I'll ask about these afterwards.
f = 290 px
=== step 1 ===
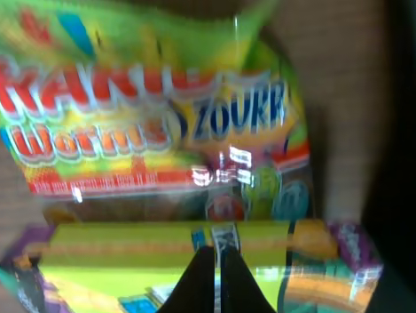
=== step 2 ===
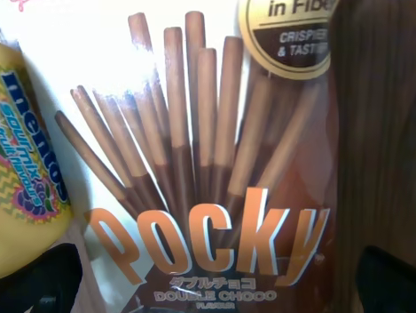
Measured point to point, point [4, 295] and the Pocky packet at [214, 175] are 54 mm apart.
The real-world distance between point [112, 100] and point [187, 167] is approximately 21 mm.
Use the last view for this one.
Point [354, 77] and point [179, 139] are 63 mm apart.
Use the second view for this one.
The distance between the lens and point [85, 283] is 121 mm.
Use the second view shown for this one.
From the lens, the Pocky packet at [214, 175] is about 65 mm away.
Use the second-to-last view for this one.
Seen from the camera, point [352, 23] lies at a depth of 119 mm.
